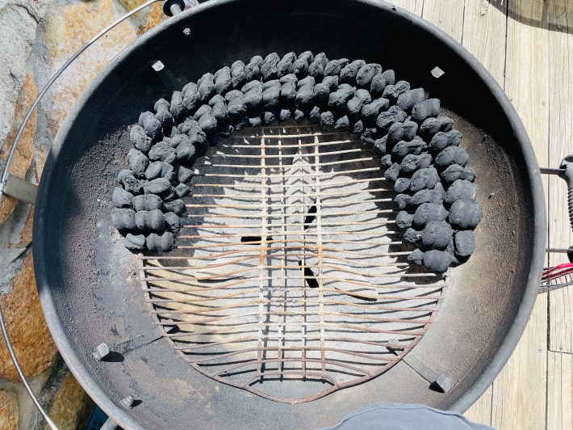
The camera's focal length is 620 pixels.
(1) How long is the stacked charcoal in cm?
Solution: 43.5
